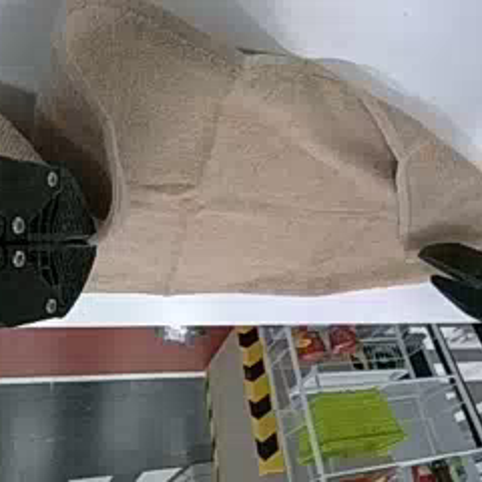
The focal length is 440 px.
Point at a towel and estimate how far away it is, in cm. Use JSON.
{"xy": [274, 187], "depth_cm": 40.4}
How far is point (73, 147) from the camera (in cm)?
31.7
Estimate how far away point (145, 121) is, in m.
0.321
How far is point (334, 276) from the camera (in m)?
0.550
